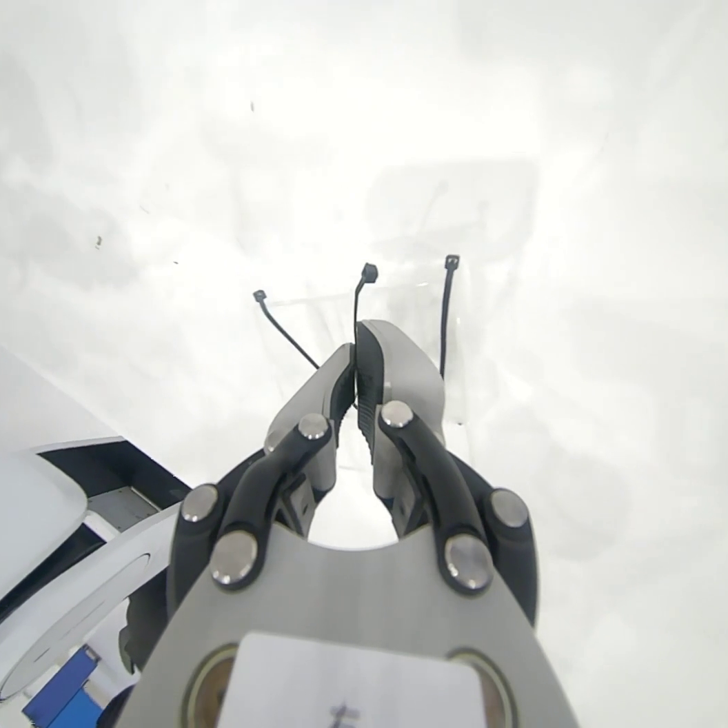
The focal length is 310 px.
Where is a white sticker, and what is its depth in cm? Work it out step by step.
Location: (286, 681)
Edges: (230, 680), (478, 680)
Apparent size = 478 - 230 = 248 px
True size ≈ 3.7 cm
Depth = focal length * true size / apparent size = 310 * 3.7 / 248 = 4.6 cm
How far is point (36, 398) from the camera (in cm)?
195.5
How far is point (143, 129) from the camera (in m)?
0.182
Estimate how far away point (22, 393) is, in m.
2.007
